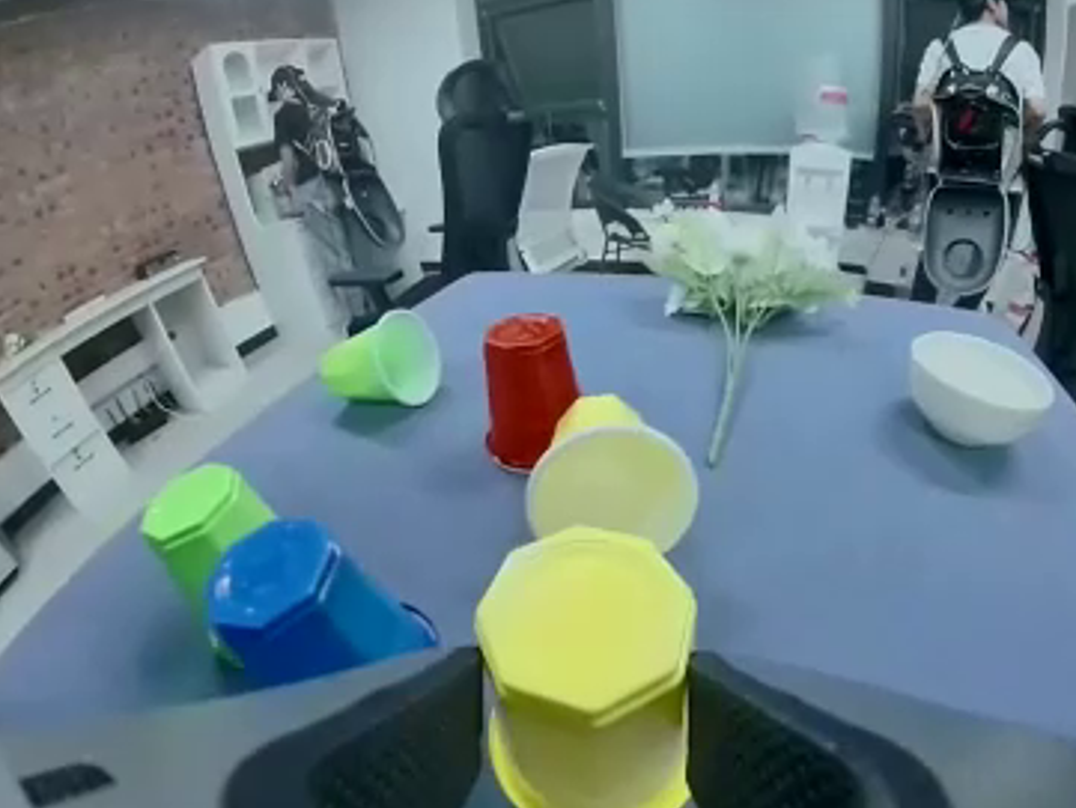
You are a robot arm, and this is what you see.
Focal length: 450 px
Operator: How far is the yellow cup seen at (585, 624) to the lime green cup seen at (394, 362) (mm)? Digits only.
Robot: 289
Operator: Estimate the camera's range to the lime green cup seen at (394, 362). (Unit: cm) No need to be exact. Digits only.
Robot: 33
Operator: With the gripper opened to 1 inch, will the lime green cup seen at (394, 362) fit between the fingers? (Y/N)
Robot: N
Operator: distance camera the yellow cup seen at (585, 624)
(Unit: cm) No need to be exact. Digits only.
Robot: 10
